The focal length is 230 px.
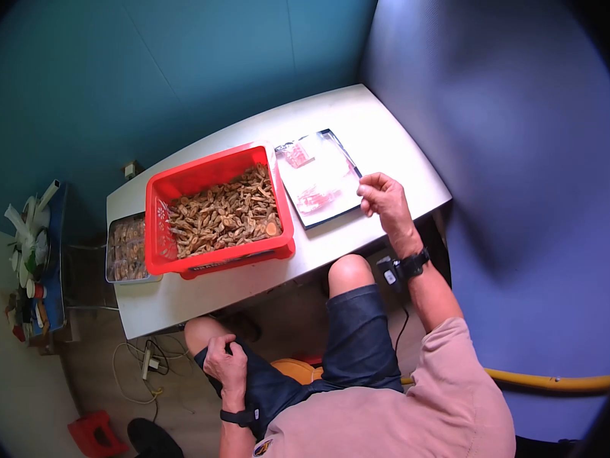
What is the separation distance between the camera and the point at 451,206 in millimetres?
557

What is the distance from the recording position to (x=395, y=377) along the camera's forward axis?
1.431 feet

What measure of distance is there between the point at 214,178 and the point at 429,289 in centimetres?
49.0

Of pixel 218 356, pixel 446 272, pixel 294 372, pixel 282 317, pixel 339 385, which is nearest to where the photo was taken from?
pixel 218 356

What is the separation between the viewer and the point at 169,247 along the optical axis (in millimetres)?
453

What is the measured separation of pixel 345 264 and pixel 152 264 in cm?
39.8

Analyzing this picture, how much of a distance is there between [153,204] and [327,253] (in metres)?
0.402

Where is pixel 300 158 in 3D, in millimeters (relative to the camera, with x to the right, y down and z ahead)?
(-10, -175, 566)

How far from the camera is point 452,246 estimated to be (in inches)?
22.14

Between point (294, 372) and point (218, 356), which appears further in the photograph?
point (294, 372)

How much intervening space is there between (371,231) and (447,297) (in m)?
0.246

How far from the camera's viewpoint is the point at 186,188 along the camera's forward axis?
1.623ft

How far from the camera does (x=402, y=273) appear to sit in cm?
39.1

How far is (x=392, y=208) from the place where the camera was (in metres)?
0.375

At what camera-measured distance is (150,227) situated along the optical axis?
40.3 cm

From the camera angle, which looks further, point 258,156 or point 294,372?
point 294,372

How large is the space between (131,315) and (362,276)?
1.944 feet

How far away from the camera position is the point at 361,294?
0.455 m

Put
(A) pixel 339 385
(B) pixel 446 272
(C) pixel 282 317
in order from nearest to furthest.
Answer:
(A) pixel 339 385 → (B) pixel 446 272 → (C) pixel 282 317

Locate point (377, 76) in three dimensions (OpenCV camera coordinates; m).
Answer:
(0.229, -0.462, 0.575)

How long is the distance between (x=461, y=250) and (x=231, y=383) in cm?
63.3

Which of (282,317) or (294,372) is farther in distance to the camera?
(282,317)

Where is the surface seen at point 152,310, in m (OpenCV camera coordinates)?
(-0.382, 0.208, 0.475)
